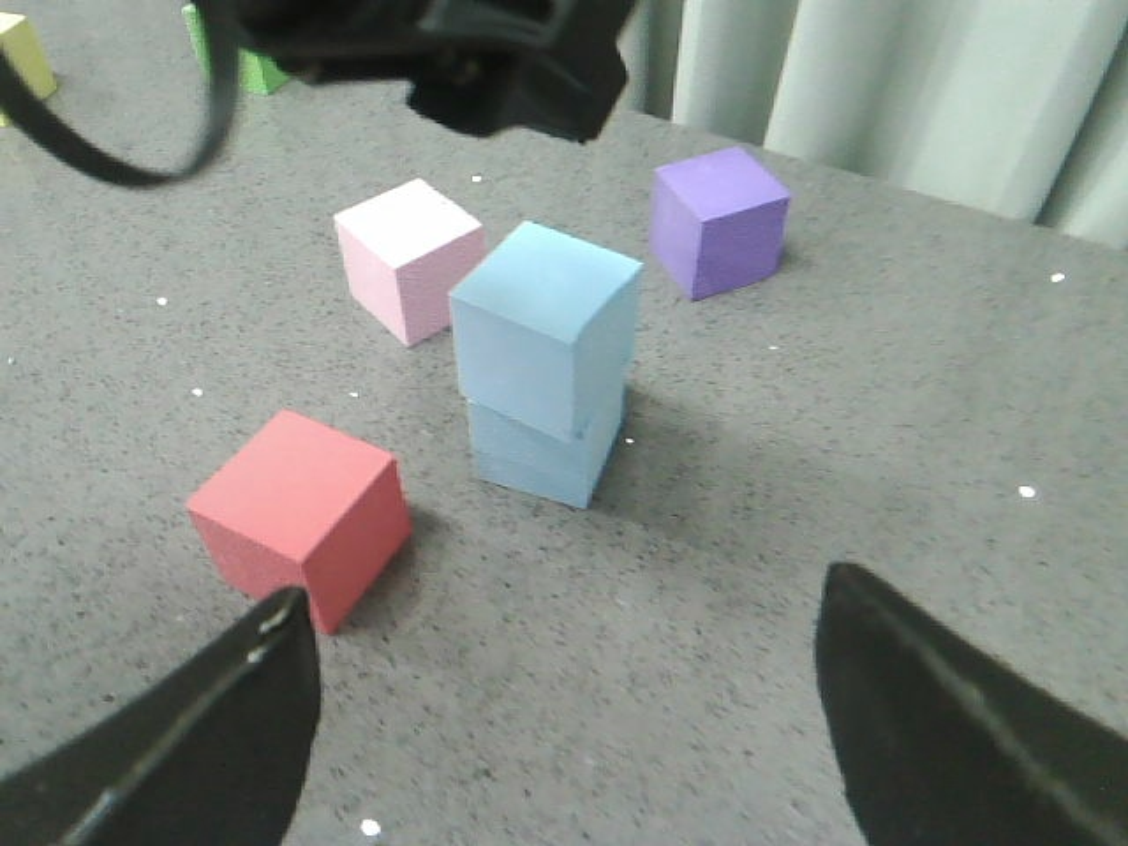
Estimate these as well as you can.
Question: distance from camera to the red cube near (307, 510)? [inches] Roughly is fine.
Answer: Depth: 14 inches.

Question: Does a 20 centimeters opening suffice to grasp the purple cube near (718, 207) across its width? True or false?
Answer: true

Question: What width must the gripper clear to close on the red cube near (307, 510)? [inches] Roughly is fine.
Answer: Something like 3 inches.

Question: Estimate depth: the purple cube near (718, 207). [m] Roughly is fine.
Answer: The camera is 0.50 meters from the purple cube near (718, 207).

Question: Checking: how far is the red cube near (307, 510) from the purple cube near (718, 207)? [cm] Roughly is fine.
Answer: ~29 centimeters

